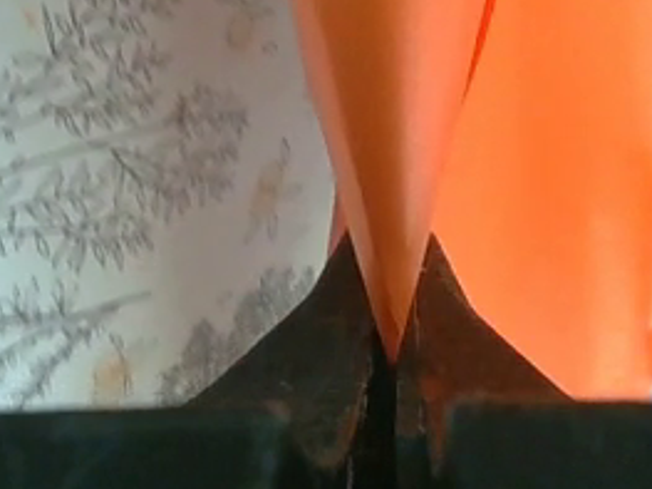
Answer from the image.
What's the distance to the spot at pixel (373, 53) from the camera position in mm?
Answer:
104 millimeters
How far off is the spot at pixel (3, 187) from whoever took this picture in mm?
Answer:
189 millimeters
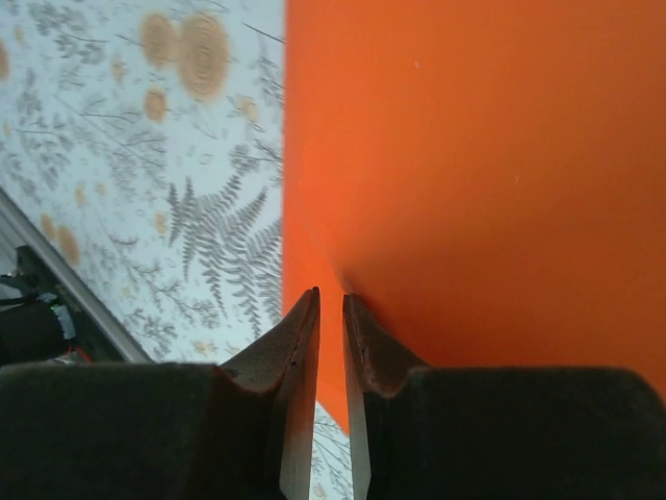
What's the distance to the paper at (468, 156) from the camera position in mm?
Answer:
155 millimeters
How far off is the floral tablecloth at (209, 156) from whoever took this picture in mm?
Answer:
247 millimeters
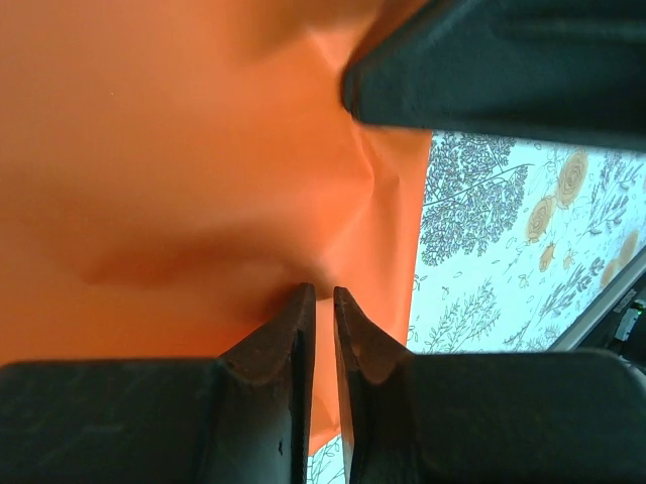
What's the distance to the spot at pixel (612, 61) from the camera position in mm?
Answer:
86 millimeters
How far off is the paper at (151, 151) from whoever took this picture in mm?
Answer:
104 millimeters
